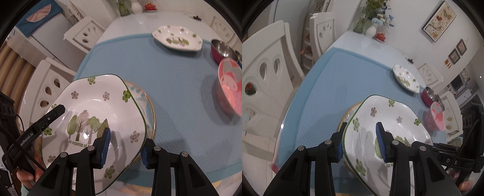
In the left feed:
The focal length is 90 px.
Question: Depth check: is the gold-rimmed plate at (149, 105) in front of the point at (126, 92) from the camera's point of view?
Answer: no

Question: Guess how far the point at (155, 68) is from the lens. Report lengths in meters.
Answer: 0.216 meters

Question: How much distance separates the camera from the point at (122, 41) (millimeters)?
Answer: 309 millimeters

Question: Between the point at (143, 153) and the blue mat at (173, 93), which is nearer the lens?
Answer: the point at (143, 153)

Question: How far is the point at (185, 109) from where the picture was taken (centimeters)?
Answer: 16.0 centimeters

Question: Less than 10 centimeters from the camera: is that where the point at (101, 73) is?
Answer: no

